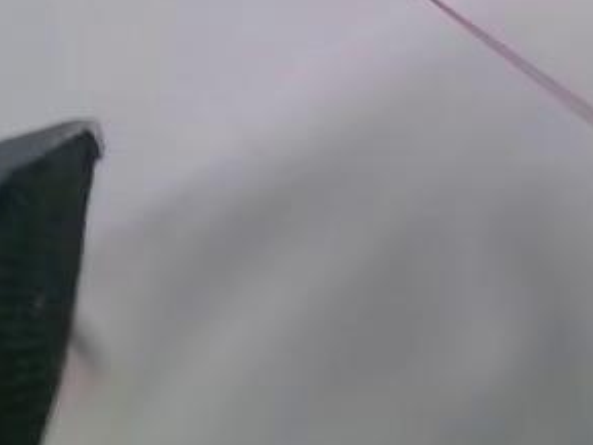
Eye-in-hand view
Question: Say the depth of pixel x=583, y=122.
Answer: 20.5 cm

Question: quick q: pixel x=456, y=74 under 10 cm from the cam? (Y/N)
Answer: N

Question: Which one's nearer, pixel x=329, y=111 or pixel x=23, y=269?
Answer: Pixel x=23, y=269

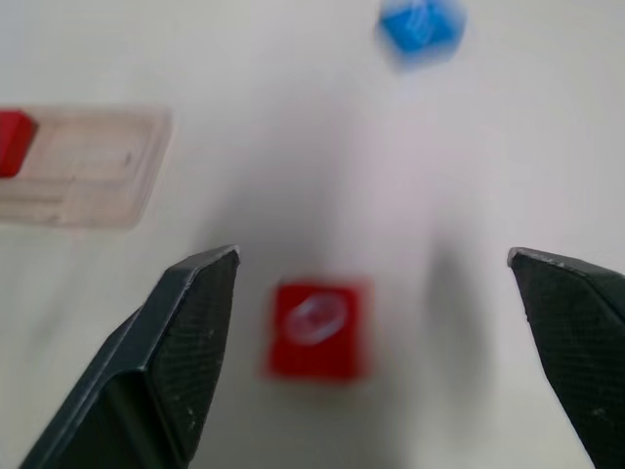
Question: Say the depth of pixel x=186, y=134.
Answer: 17.5 cm

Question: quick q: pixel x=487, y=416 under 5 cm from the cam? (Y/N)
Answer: N

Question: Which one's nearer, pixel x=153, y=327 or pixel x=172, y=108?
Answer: Pixel x=153, y=327

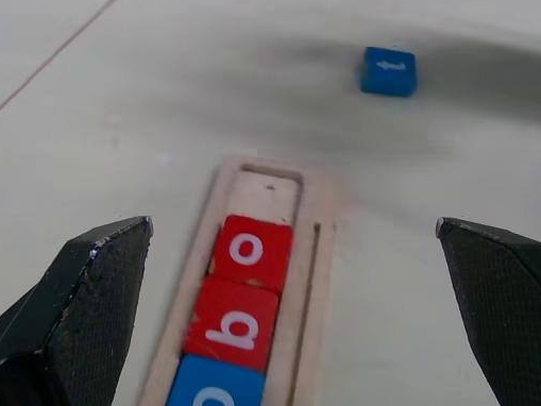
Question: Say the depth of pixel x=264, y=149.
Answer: 21.8 cm

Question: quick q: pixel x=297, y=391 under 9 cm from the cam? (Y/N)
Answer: N

